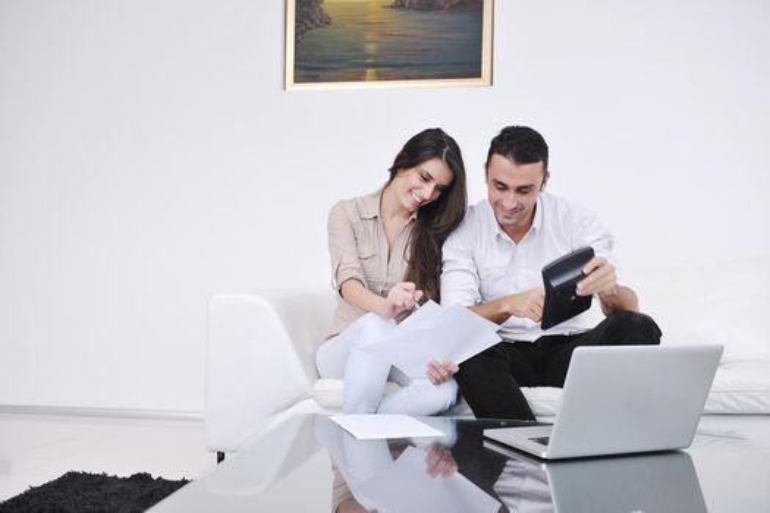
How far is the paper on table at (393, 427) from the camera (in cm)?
156.9
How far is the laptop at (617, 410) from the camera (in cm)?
130.4
